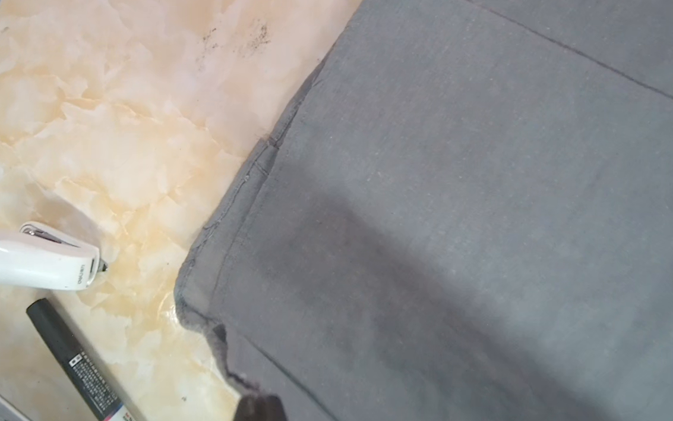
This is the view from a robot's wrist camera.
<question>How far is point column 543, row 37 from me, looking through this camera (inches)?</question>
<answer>Roughly 9.2in from the viewpoint.</answer>
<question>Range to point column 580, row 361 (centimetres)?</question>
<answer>The depth is 24.4cm.</answer>
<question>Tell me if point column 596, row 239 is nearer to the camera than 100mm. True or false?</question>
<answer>false</answer>
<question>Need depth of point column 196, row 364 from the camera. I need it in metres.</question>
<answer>0.238m.</answer>
